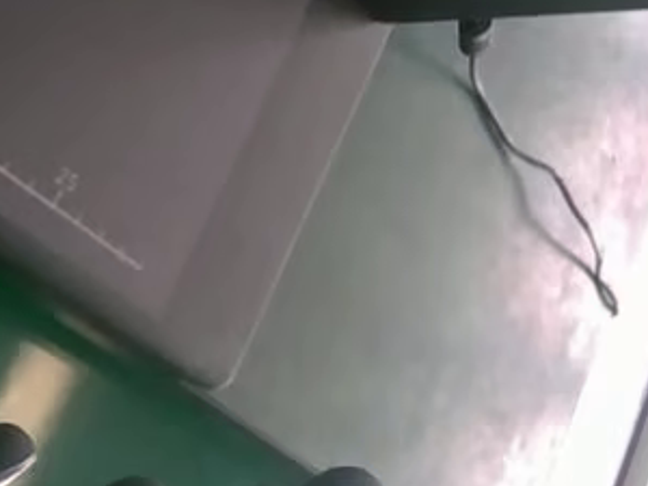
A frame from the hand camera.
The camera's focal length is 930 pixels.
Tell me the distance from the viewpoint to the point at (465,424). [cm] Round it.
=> 41 cm
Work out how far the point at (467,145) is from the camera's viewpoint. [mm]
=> 376 mm
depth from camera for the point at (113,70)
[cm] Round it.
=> 21 cm
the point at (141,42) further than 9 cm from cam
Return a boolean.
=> True
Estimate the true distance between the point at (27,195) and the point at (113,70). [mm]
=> 36 mm
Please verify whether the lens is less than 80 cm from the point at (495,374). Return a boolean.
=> True
